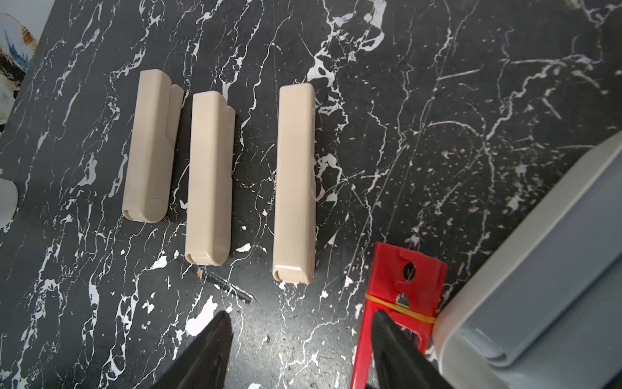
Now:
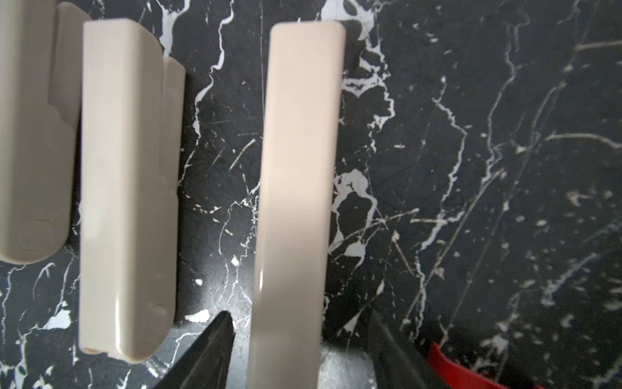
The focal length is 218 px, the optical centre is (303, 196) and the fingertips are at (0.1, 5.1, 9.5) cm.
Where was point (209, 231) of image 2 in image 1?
[249, 197]
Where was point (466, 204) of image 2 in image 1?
[389, 165]
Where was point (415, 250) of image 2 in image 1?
[364, 193]
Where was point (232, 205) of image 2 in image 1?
[262, 181]
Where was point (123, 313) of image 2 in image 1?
[209, 236]
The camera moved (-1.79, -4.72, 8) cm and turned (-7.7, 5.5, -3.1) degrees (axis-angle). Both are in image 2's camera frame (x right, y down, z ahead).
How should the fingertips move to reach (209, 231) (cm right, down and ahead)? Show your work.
Match in image 1: (249, 197)
Lens distortion: small
With the camera's turn undone = (249, 197) rotated by (7.7, -5.5, 3.1) degrees = (226, 163)
Parallax in y = 163 − 231 = -68 px
Pixels from centre = 163 − 196 = -33 px
Depth = (focal length × move down − pixels from centre × move ahead) ÷ parallax = (218 × (-4.72) − (-33) × 8) ÷ (-68) = (-1028.96 − (-264)) ÷ (-68) = -764.96 ÷ (-68) = 11.2 cm
Right of the camera = (x − centre x) × depth ÷ focal length = (209 − 303) × 11.2 ÷ 218 = -4.8 cm
Down from the camera = (y − centre y) × depth ÷ focal length = (231 − 196) × 11.2 ÷ 218 = 1.8 cm
Offset = (right, down, depth) − fingertips = (-4.8, 1.8, 11.2) − (0.1, 5.1, 9.5) = (-4.9, -3.3, 1.7) cm
Between the fingers? no
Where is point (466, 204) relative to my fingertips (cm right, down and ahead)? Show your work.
Match in image 1: (389, 165)
Lens distortion: small
With the camera's turn undone = (389, 165) rotated by (7.7, -5.5, 3.1) degrees = (370, 140)
Parallax in x = 370 − 466 = -96 px
Pixels from centre = 370 − 303 = 67 px
Depth = (focal length × move right − pixels from centre × move ahead) ÷ parallax = (218 × (-1.79) − 67 × 8) ÷ (-96) = (-390.22 − 536) ÷ (-96) = -926.22 ÷ (-96) = 9.6 cm
Right of the camera = (x − centre x) × depth ÷ focal length = (466 − 303) × 9.6 ÷ 218 = 7.2 cm
Down from the camera = (y − centre y) × depth ÷ focal length = (204 − 196) × 9.6 ÷ 218 = 0.4 cm
Offset = (right, down, depth) − fingertips = (7.2, 0.4, 9.6) − (0.1, 5.1, 9.5) = (7.1, -4.7, 0.1) cm
Between the fingers? no
